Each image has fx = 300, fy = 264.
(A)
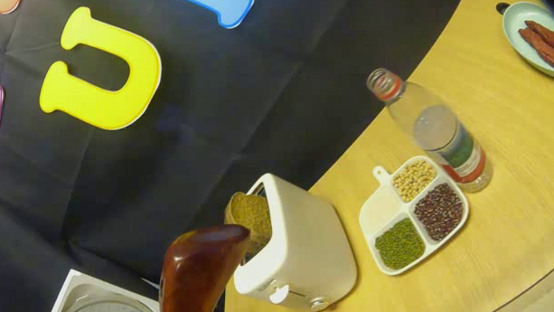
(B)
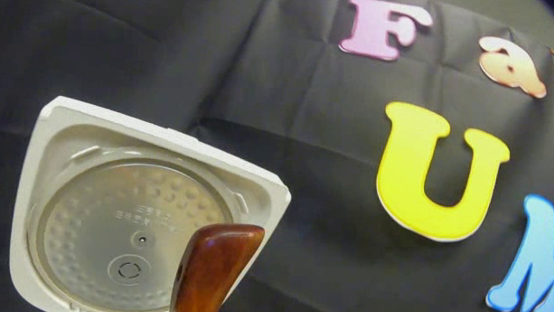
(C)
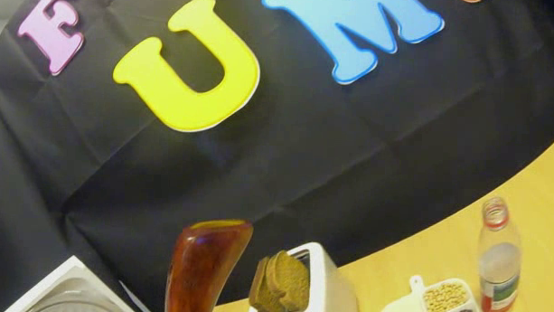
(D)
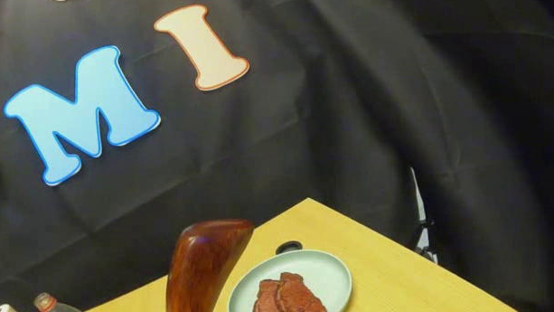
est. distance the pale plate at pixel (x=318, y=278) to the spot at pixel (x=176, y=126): 53.5 cm
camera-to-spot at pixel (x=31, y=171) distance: 56.4 cm
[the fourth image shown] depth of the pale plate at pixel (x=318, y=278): 43.9 cm
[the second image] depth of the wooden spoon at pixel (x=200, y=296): 9.2 cm
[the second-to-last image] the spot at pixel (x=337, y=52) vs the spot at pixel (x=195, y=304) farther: the spot at pixel (x=337, y=52)
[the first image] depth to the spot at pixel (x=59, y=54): 54.4 cm
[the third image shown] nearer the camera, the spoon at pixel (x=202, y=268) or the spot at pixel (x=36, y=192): the spoon at pixel (x=202, y=268)
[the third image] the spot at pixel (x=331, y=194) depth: 70.2 cm
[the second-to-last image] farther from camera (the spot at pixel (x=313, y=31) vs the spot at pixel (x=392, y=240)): the spot at pixel (x=392, y=240)
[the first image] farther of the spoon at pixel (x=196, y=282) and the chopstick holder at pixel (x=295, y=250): the chopstick holder
